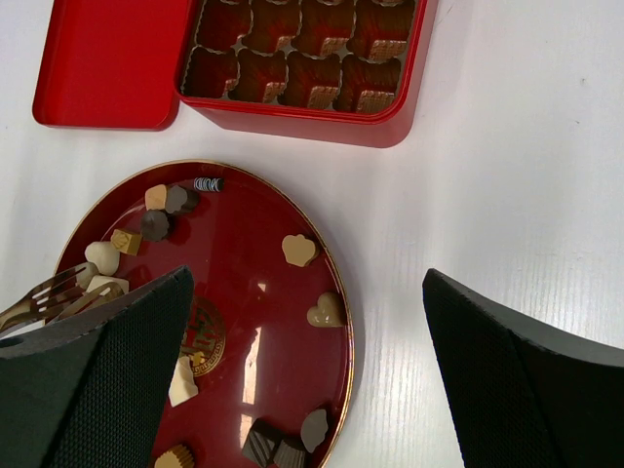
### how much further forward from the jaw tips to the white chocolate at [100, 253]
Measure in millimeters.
The white chocolate at [100, 253] is 131 millimeters ahead.

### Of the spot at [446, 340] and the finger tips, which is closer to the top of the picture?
The finger tips are closer to the top edge than the spot at [446, 340].

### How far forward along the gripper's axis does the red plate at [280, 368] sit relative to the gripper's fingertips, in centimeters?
3.1 centimeters.

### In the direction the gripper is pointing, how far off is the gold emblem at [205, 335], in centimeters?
Close to 6.1 centimeters.

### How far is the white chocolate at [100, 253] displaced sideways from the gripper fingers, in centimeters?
Roughly 19.8 centimeters left.

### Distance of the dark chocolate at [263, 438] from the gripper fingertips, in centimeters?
approx 19.9 centimeters

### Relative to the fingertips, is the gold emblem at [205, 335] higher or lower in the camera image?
In the camera image, the gold emblem at [205, 335] appears lower than the fingertips.

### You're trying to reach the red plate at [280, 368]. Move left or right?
left

